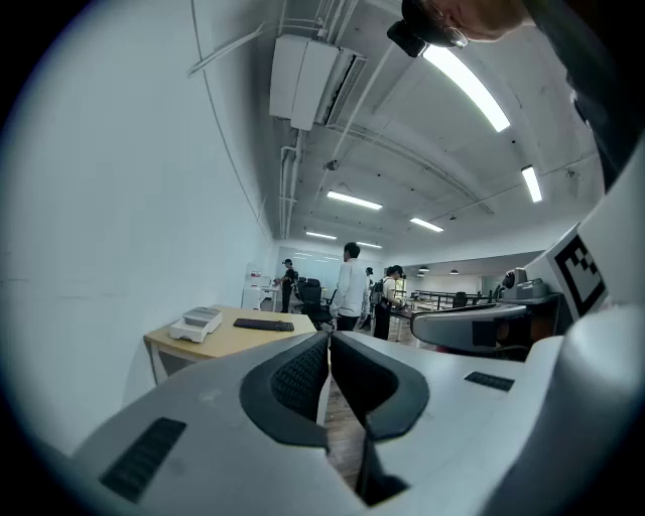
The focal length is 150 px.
Input: Which sits closer to the camera, the desk at (x=227, y=338) or the keyboard at (x=263, y=325), in this frame?
Output: The desk.
Input: Tell me how far into the scene the spot at pixel (x=279, y=323) sits, measured from the camera. Report lengths in m.
Output: Approx. 1.13 m.
Input: Is it the case that the spot at pixel (x=330, y=240) is closer to the camera than the spot at pixel (x=261, y=218)? Return a boolean.
Output: False
Input: Can you tell if the spot at pixel (x=258, y=325) is closer to the camera than the spot at pixel (x=256, y=229)? Return a boolean.
Output: True
Input: Which is closer to the camera if you compare the spot at pixel (x=438, y=153) and the spot at pixel (x=418, y=169)?
Output: The spot at pixel (x=438, y=153).
Input: I'd like to know the distance between the keyboard at (x=263, y=325) and the spot at pixel (x=438, y=153). Report lengths in m.
Output: Approx. 3.38 m.
Input: Give an estimate of the distance between the spot at pixel (x=330, y=240) and the desk at (x=227, y=338). Report lengths in m.
Output: Approx. 5.26 m.
